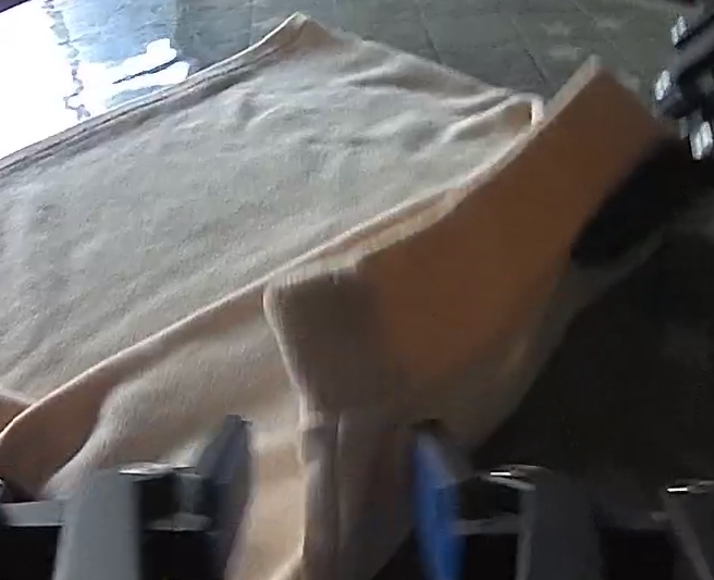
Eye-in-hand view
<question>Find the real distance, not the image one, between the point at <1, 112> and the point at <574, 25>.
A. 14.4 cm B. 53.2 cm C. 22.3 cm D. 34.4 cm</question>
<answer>D</answer>
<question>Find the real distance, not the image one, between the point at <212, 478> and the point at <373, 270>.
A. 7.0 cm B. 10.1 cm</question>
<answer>A</answer>
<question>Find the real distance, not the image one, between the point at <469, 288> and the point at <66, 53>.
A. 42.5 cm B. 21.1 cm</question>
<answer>A</answer>
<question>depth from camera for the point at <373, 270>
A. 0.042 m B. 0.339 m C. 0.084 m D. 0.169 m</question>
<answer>D</answer>
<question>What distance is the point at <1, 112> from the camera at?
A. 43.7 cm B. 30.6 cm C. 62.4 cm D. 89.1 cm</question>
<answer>A</answer>
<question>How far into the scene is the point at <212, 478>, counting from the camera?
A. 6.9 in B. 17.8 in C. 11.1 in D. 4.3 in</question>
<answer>D</answer>
